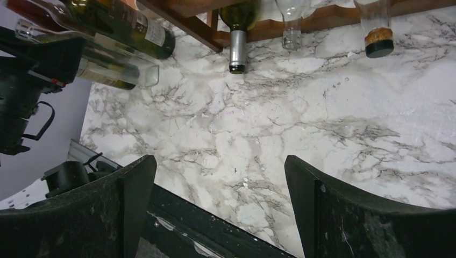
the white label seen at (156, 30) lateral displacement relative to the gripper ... 14.9 centimetres left.
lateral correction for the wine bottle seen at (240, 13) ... Right.
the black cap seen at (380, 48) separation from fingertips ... 24.0 centimetres.
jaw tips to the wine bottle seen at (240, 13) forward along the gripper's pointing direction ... 31.1 centimetres.
